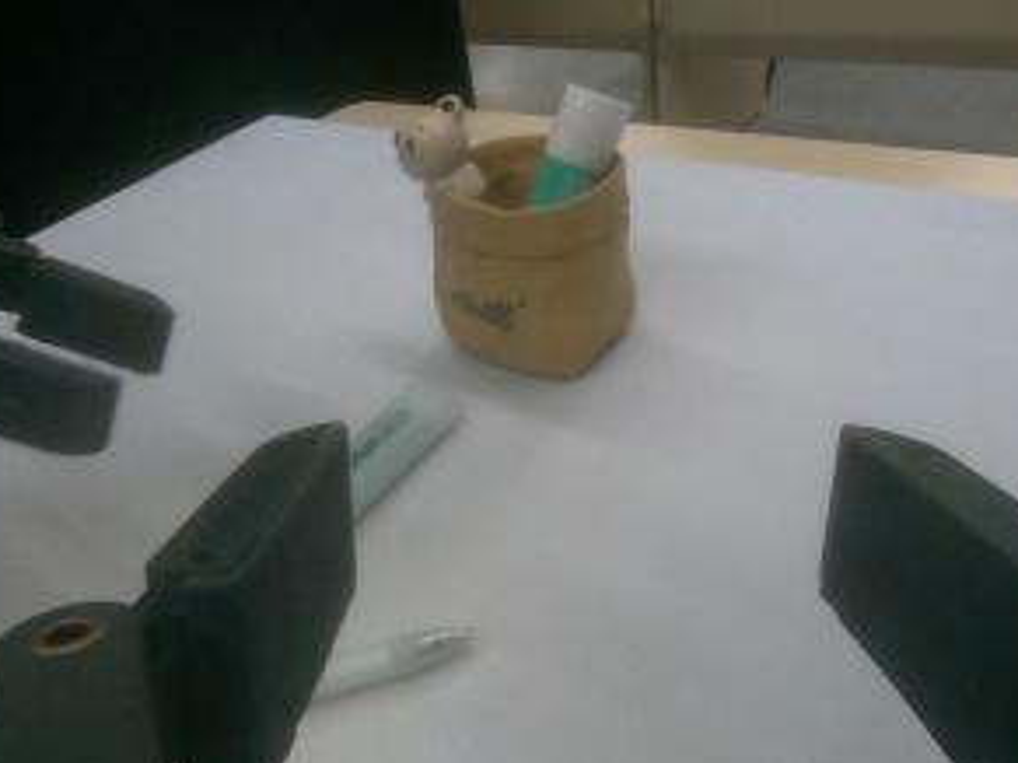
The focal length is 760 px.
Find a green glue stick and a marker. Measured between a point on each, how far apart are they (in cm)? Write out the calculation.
Green glue stick: pixel (585, 134), depth ≈ 27.7 cm
Marker: pixel (369, 666), depth ≈ 21.8 cm
Offset across the image ≈ 18.7 cm
Depth offset = 27.7 − 21.8 = 5.9 cm
Straight-line distance = √(offset across the image² + depth offset²) = √(18.7² + 5.9²) = 19.6 cm
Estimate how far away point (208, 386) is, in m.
0.352
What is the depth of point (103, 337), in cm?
23.1
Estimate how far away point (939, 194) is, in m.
0.387
